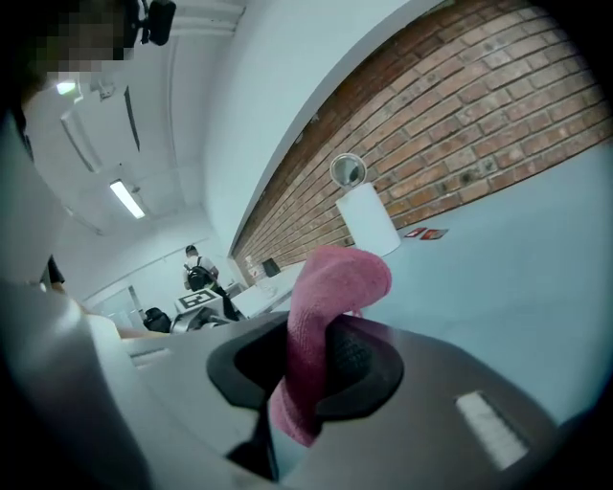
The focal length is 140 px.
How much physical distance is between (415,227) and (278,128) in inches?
30.76

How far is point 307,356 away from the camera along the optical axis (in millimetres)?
76

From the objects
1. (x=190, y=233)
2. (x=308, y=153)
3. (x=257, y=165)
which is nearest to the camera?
(x=308, y=153)

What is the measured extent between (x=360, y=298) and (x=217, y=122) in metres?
1.909

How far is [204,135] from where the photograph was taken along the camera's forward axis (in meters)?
1.542

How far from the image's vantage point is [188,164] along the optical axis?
79.89 inches

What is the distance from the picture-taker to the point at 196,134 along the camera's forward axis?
1.587m

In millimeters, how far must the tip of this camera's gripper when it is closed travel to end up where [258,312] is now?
522

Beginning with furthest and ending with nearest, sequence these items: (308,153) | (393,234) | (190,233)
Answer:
1. (190,233)
2. (308,153)
3. (393,234)

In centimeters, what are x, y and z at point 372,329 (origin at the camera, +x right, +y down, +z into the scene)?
(3.4, 4.8, 6.8)

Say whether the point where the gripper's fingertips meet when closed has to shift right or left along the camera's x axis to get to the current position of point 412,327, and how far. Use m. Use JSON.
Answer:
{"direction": "right", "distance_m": 0.131}

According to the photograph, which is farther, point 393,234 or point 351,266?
point 393,234

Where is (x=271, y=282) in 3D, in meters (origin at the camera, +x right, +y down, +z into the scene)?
(-0.256, 0.290, 0.954)

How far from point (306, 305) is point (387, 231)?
0.391 meters

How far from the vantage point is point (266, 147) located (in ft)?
2.471

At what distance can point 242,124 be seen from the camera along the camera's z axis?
0.831m

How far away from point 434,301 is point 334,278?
0.557ft

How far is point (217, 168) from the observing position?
1.520 m

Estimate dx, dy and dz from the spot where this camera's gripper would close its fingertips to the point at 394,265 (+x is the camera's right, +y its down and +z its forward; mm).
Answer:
(208, 6, 203)

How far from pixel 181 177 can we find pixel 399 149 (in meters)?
3.553

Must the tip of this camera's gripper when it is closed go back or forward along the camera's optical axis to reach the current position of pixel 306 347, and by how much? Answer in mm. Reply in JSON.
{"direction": "back", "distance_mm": 30}

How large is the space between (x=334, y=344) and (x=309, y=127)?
0.884 metres

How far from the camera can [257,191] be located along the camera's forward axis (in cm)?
109.1

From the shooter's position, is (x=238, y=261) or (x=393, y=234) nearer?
(x=393, y=234)

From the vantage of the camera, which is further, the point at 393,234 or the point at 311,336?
the point at 393,234

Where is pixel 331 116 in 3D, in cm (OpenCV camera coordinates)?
(10.8, -58.3, 55.0)

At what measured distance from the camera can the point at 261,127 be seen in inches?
28.03
